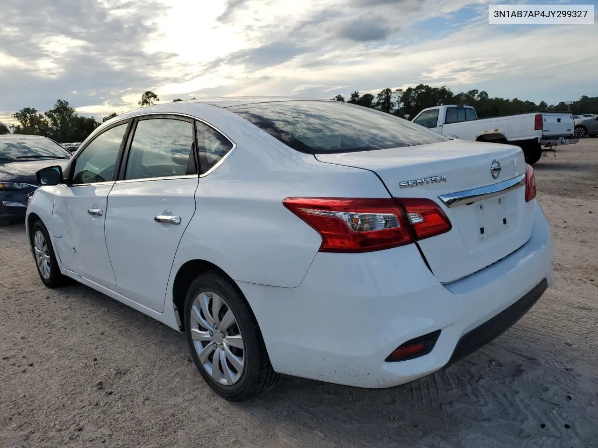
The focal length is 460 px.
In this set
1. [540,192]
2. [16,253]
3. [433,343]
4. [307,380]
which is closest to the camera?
[433,343]

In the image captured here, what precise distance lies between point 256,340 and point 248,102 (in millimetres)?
1558

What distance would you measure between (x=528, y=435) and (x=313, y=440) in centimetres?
103

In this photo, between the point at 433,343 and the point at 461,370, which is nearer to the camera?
the point at 433,343

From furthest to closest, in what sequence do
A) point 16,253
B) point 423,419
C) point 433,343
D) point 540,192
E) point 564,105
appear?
point 564,105, point 540,192, point 16,253, point 423,419, point 433,343

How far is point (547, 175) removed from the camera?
11.3 m

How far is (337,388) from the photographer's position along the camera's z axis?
2.74m

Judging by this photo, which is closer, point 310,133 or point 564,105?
point 310,133

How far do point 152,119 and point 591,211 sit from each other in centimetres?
647

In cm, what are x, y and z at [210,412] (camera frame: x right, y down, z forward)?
(-48, 104, 254)

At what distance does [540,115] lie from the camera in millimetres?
11562

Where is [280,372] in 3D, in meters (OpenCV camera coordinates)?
(-0.09, 0.72, 2.24)

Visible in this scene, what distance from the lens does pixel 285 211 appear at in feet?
6.88

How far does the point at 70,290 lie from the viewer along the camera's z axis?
4637 mm

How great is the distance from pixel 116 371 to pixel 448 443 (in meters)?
2.07

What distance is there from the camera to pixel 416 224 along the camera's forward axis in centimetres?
195

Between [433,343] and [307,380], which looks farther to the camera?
[307,380]

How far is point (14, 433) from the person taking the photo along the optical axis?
8.07 ft

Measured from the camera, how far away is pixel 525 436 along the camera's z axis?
86.3 inches

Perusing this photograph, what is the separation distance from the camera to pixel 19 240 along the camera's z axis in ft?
23.5

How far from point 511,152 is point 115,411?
2.63 meters

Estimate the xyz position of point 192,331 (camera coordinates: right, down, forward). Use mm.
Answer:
(-633, 635, 2734)

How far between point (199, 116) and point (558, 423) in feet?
8.36
